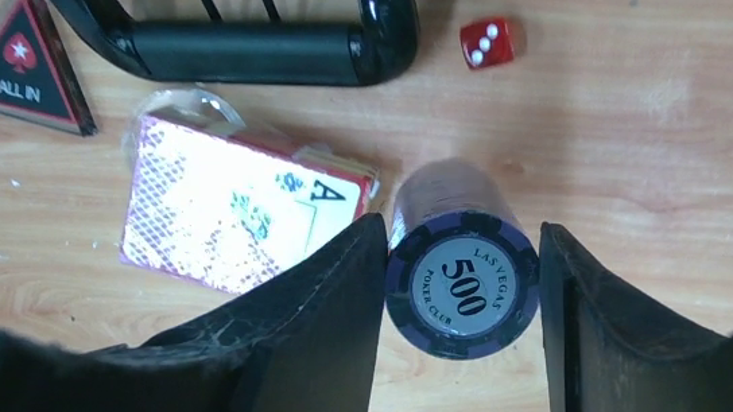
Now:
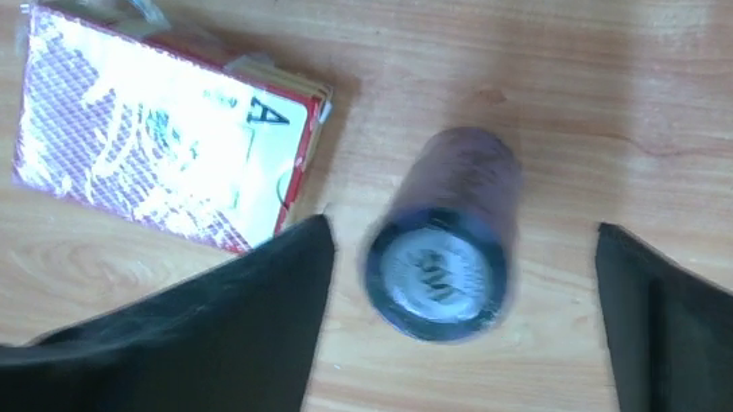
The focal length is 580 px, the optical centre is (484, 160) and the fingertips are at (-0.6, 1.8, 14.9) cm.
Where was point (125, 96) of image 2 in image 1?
[213, 184]
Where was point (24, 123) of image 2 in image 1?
[131, 211]
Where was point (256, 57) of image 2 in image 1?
[316, 146]
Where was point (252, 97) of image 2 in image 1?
[315, 180]
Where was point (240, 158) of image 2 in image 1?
[305, 230]
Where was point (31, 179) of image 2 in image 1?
[135, 258]
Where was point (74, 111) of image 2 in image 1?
[172, 199]
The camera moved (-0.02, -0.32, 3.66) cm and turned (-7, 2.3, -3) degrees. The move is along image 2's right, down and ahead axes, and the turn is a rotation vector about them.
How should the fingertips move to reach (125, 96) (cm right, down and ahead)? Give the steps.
Match in image 1: (213, 184)
Lens distortion: small
Corrected for the turn = (213, 184) rotated by (7, -2.3, 3) degrees = (184, 98)
Parallax in x = 184 − 125 = 59 px
Pixels from centre = 184 − 484 = -300 px
Depth = (focal length × move right − pixels from centre × move ahead) / parallax = (580 × (-0.02) − (-300) × 3.66) / 59 = (-11.6 − (-1098)) / 59 = 1086.4 / 59 = 18.4 cm
Right of the camera ≈ -11.5 cm
Down from the camera ≈ -2.1 cm
From the fingertips = (right, down, depth) − fingertips = (-11.5, -2.1, 18.4) − (-0.6, 1.8, 14.9) = (-10.9, -3.9, 3.5) cm
Between the fingers? no
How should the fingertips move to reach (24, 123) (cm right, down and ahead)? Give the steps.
Match in image 1: (131, 211)
Lens distortion: small
Corrected for the turn = (131, 211) rotated by (7, -2.3, 3) degrees = (98, 121)
Parallax in x = 98 − 24 = 74 px
Pixels from centre = 98 − 484 = -386 px
Depth = (focal length × move right − pixels from centre × move ahead) / parallax = (580 × (-0.02) − (-386) × 3.66) / 74 = (-11.6 − (-1412.76)) / 74 = 1401.16 / 74 = 18.9 cm
Right of the camera ≈ -15.2 cm
Down from the camera ≈ -1.2 cm
From the fingertips = (right, down, depth) − fingertips = (-15.2, -1.2, 18.9) − (-0.6, 1.8, 14.9) = (-14.6, -3.0, 4.0) cm
Between the fingers? no
